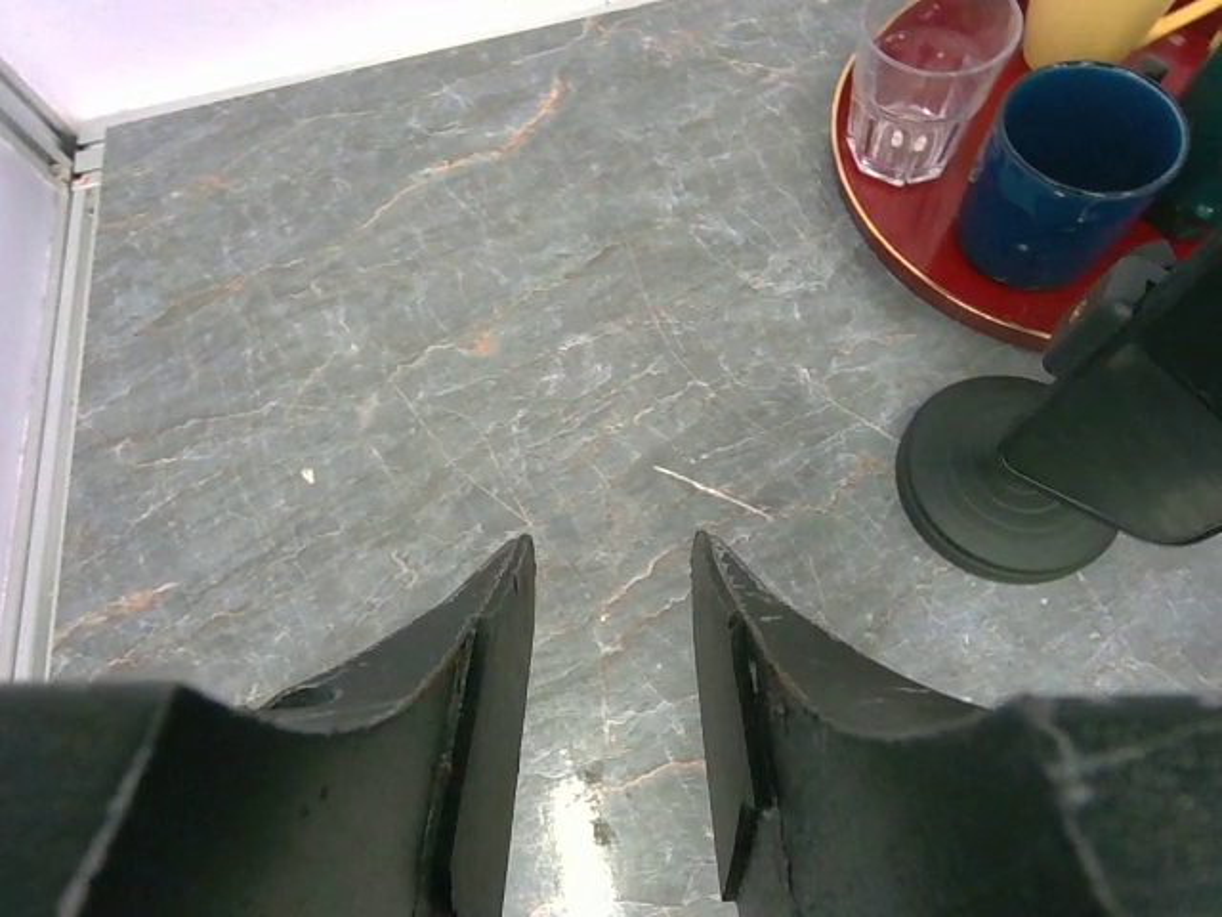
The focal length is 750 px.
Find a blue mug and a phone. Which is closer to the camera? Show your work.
Blue mug: at (1070, 163), depth ≈ 41.9 cm
Phone: at (1131, 425), depth ≈ 23.2 cm
Depths: 23.2 < 41.9
Closer: phone
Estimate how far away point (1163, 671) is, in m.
0.349
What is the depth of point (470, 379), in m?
0.445
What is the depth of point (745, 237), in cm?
46.5
